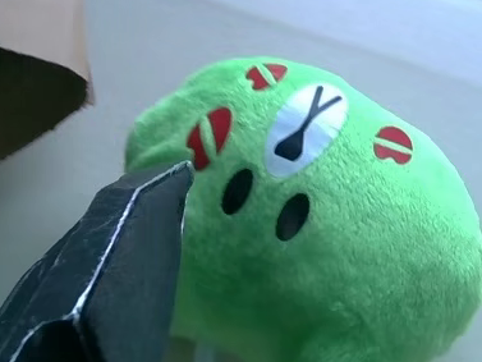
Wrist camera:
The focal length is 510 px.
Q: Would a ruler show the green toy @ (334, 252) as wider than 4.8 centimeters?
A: yep
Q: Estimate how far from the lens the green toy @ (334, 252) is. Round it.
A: 11 centimeters
